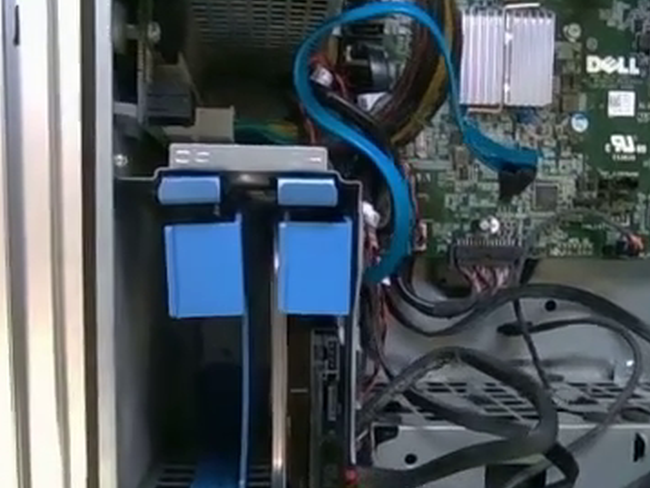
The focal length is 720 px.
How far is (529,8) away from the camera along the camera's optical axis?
348mm

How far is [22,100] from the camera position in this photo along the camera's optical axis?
34.2 centimetres

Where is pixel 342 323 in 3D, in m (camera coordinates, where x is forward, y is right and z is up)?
(0.211, 0.005, -0.024)

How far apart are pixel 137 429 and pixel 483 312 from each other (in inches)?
7.24

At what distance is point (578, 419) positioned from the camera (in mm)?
284

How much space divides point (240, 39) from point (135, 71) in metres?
0.068

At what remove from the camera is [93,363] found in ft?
0.614

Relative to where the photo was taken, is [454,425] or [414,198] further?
[414,198]

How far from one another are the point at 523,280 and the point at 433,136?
86 millimetres

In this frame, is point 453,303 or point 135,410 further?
point 453,303

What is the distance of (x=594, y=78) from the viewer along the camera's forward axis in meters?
0.357

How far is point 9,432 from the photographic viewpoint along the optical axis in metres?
0.336

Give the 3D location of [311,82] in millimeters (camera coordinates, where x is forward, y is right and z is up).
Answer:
(259, -5, 56)

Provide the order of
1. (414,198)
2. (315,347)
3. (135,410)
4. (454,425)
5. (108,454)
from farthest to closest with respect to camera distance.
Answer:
(414,198) > (454,425) > (135,410) > (315,347) > (108,454)

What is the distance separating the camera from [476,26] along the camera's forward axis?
1.126 feet

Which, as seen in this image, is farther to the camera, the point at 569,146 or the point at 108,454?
the point at 569,146

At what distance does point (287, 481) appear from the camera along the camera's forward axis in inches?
8.29

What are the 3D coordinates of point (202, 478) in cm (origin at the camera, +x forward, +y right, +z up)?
(26.2, -4.6, -8.8)

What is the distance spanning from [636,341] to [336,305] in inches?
8.91

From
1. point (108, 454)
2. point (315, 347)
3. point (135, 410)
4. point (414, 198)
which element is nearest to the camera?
point (108, 454)

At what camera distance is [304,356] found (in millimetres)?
210

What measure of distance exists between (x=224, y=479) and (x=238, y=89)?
0.174 meters

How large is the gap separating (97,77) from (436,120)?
198 mm
